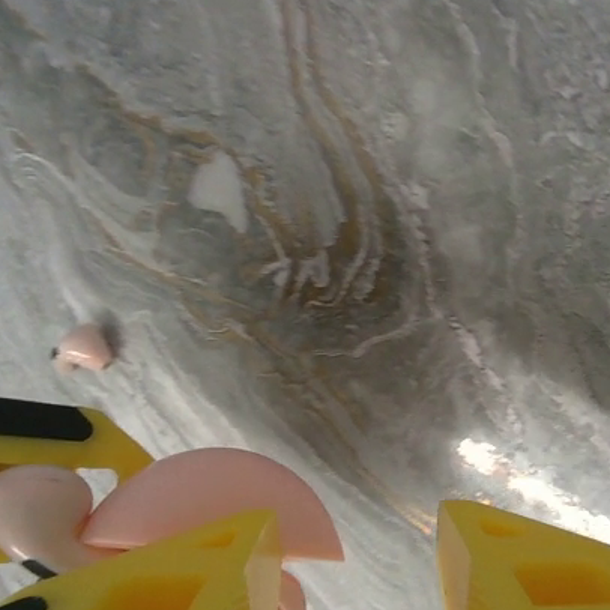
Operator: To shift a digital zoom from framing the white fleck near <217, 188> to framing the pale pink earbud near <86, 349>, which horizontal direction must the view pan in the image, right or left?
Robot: left
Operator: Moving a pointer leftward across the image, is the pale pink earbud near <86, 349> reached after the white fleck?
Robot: yes
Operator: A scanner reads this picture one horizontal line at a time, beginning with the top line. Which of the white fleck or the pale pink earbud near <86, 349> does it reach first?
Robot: the white fleck
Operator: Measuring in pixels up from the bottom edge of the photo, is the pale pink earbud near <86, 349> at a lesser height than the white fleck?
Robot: yes
